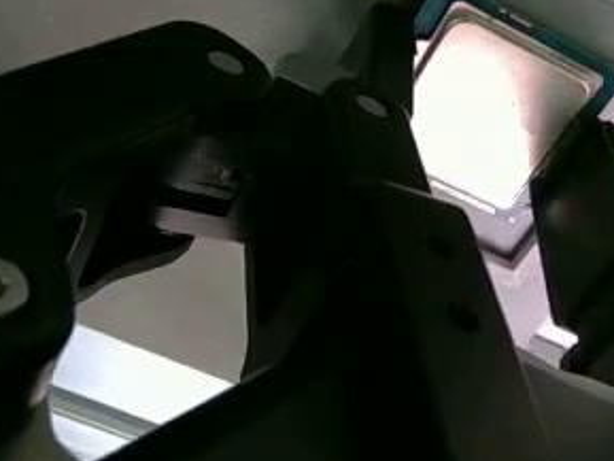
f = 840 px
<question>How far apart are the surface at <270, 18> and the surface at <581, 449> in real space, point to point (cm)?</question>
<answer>They're about 10.3 cm apart.</answer>
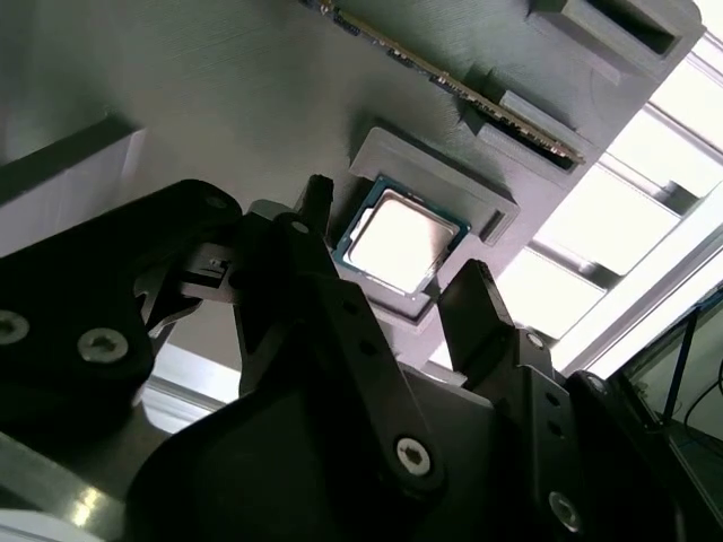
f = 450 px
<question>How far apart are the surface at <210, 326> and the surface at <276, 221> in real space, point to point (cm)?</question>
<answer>They're about 10.6 cm apart.</answer>
